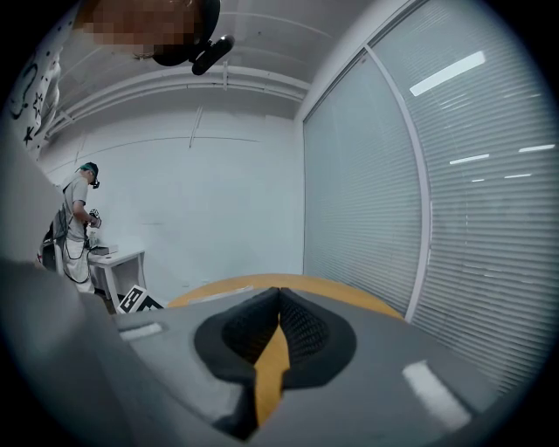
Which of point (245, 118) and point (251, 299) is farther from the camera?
point (245, 118)

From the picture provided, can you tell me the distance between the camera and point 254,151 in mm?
1524

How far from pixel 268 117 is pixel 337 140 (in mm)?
1260

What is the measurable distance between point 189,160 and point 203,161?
169 mm

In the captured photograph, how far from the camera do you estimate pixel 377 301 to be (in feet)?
1.657

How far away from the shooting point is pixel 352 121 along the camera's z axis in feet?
2.355

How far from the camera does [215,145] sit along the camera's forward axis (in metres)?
1.388

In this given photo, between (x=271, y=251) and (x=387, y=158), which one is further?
(x=271, y=251)

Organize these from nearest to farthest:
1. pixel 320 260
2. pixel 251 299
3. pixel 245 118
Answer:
pixel 251 299 < pixel 320 260 < pixel 245 118

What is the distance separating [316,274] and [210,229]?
4.002 ft

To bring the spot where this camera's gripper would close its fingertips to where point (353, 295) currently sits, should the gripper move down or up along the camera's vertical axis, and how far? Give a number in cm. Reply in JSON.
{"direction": "down", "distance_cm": 32.5}

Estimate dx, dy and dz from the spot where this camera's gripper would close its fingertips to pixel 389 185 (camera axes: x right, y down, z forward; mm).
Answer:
(559, -248, 432)

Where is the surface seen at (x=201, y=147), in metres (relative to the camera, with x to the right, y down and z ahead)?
(-0.963, -0.942, 1.339)

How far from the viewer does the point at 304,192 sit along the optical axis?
4.612 feet

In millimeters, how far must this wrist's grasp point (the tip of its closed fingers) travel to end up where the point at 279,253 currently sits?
1544

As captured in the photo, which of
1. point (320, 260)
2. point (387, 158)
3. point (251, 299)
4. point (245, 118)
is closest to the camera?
point (251, 299)

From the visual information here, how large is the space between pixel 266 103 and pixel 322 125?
3.868ft

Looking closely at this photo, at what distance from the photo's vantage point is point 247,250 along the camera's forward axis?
1515 millimetres

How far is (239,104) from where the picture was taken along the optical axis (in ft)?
4.771

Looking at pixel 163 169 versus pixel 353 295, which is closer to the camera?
pixel 353 295

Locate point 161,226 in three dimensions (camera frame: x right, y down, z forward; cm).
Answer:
(-138.3, 2.8, 122.9)

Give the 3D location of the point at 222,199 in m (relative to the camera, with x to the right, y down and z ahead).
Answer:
(-0.664, -0.283, 1.429)

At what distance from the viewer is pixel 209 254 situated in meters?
1.398

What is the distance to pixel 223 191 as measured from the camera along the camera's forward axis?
1.432 m

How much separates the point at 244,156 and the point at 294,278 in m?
1.461

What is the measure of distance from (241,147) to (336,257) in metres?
1.598

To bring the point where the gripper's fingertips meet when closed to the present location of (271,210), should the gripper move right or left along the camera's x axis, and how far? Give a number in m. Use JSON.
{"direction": "left", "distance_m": 0.102}
